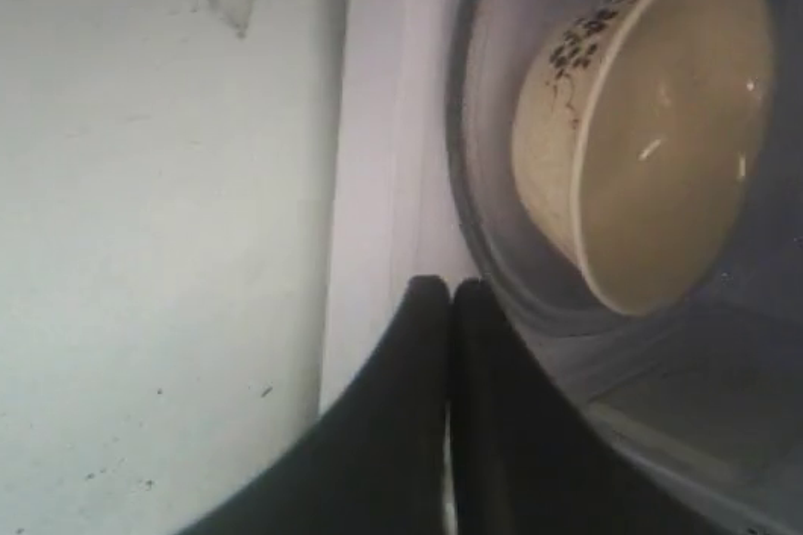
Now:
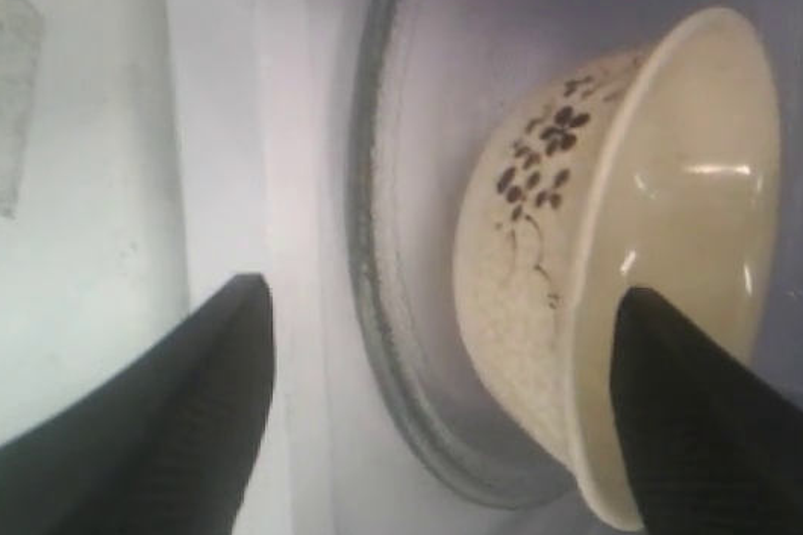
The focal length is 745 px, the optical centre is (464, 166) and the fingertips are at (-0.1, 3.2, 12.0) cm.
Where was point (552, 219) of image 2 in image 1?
[582, 74]
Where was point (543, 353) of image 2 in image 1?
[563, 159]
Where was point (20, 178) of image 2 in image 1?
[250, 14]
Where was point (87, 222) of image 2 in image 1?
[283, 53]
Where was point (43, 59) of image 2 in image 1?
out of view
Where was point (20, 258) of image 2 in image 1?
[243, 65]
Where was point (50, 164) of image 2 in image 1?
[268, 10]
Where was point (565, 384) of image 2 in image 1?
[575, 174]
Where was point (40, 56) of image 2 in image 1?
out of view
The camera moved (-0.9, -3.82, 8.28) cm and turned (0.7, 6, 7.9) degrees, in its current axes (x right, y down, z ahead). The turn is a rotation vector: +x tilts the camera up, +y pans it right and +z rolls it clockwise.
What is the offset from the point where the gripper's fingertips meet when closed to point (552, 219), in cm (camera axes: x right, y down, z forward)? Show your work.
Same point in image 1: (582, 74)
Lens distortion: small
With the camera's turn undone = (582, 74) rotated by (-0.7, -6, -7.9) degrees = (490, 74)
Parallax in y = 74 - 219 = -145 px
Pixels from centre = 74 - 166 = -92 px
Depth = (focal length × move down - pixels from centre × move ahead) / parallax = (745 × (-3.82) - (-92) × 8.28) / (-145) = (-2845.9 - (-761.76)) / (-145) = -2084.14 / (-145) = 14.4 cm
Right of the camera = (x - centre x) × depth / focal length = (552 - 464) × 14.4 / 745 = 1.7 cm
Down from the camera = (y - centre y) × depth / focal length = (219 - 166) × 14.4 / 745 = 1.0 cm
Offset = (right, down, depth) - fingertips = (1.7, 1.0, 14.4) - (-0.1, 3.2, 12.0) = (1.8, -2.2, 2.4) cm
Between the fingers? no
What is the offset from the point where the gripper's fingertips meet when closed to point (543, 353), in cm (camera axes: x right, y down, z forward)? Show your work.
Same point in image 1: (563, 159)
Lens distortion: small
With the camera's turn undone = (563, 159) rotated by (-0.7, -6, -7.9) degrees = (483, 160)
Parallax in y = 160 - 353 = -193 px
Pixels from centre = 160 - 166 = -6 px
Depth = (focal length × move down - pixels from centre × move ahead) / parallax = (745 × (-3.82) - (-6) × 8.28) / (-193) = (-2845.9 - (-49.68)) / (-193) = -2796.22 / (-193) = 14.5 cm
Right of the camera = (x - centre x) × depth / focal length = (543 - 464) × 14.5 / 745 = 1.5 cm
Down from the camera = (y - centre y) × depth / focal length = (353 - 166) × 14.5 / 745 = 3.6 cm
Offset = (right, down, depth) - fingertips = (1.5, 3.6, 14.5) - (-0.1, 3.2, 12.0) = (1.6, 0.4, 2.5) cm
Between the fingers? no
